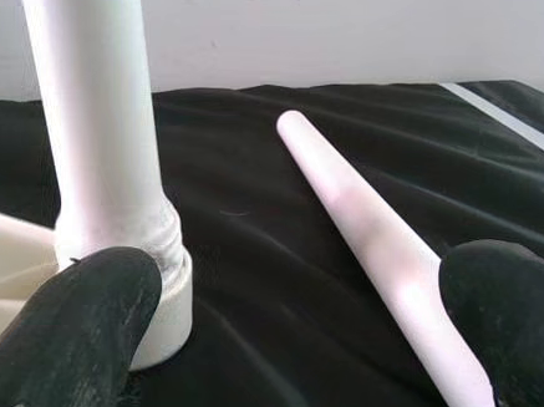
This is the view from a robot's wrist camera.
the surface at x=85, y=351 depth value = 6.8 centimeters
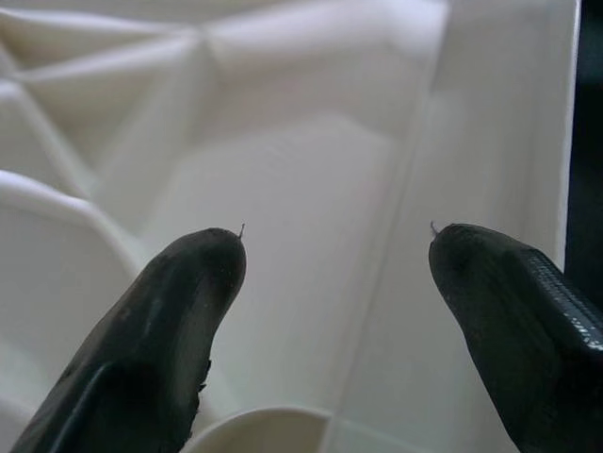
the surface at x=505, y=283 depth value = 6.9 centimeters
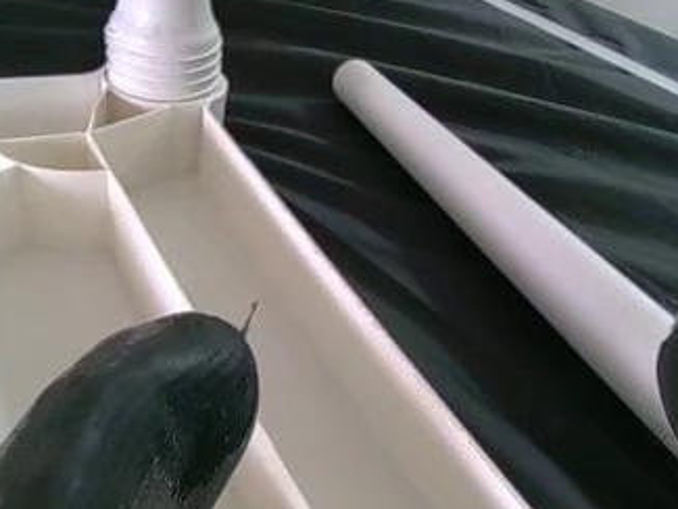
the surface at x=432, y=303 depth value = 39.1 centimeters
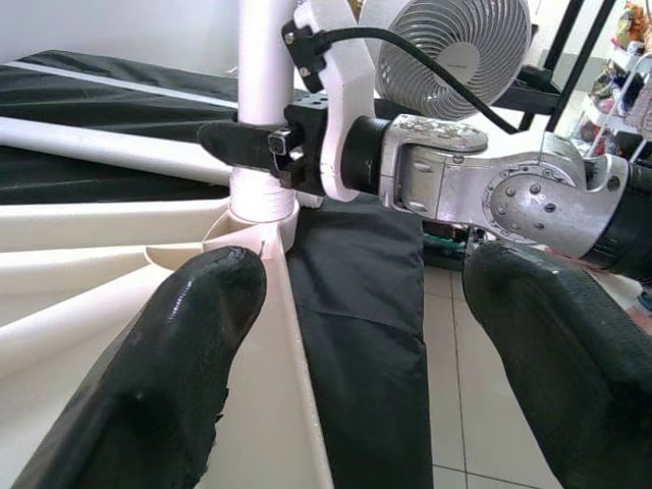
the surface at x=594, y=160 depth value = 21.9 centimeters
